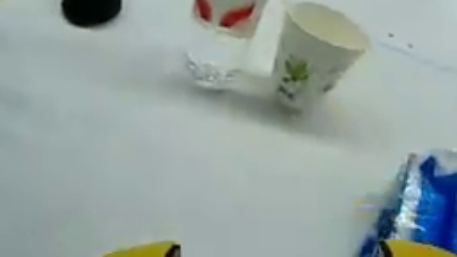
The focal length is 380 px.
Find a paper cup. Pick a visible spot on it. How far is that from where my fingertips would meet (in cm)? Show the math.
Where the fingertips would meet: at (270, 225), depth ≈ 12.4 cm
Paper cup: at (316, 52), depth ≈ 29.0 cm
Ahead = object depth - fingertip depth = 29.0 - 12.4 = 16.6 cm
Right of the fingertips ≈ 3.2 cm
Down from the fingertips ≈ -7.3 cm
Distance = √(ahead² + right² + down²) = √(16.6² + 3.2² + (-7.3)²) = 18.4 cm
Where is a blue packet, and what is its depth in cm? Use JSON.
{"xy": [440, 208], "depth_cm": 24.3}
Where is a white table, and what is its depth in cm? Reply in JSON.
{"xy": [54, 156], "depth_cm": 21.4}
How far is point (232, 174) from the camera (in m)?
0.259
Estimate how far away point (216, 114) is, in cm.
30.0
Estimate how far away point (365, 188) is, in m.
0.290
